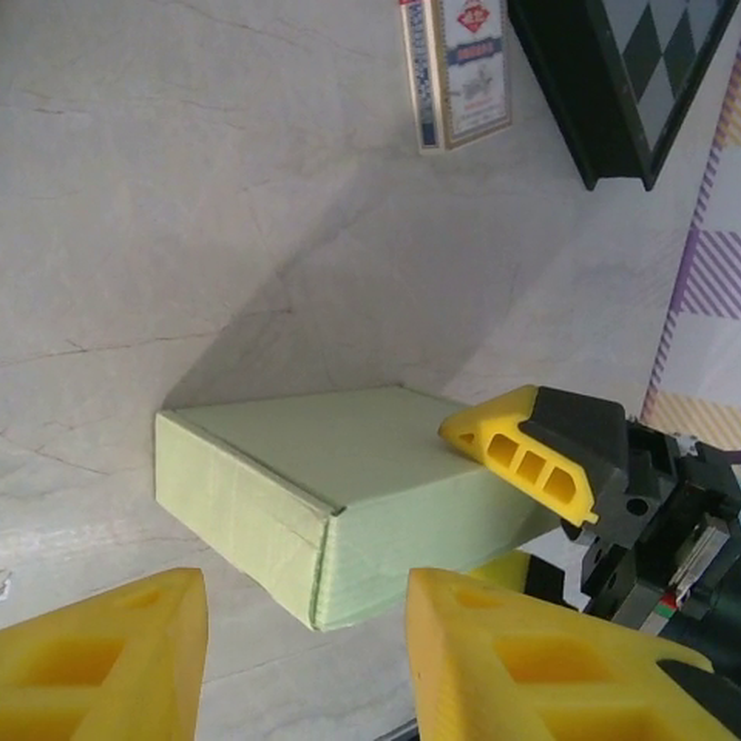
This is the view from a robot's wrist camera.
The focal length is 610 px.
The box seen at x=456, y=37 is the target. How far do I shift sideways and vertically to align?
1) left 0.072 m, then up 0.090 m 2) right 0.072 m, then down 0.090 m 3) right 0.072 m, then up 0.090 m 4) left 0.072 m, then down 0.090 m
3
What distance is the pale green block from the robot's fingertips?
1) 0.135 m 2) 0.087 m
2
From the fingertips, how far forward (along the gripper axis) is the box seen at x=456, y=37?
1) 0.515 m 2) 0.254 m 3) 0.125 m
2
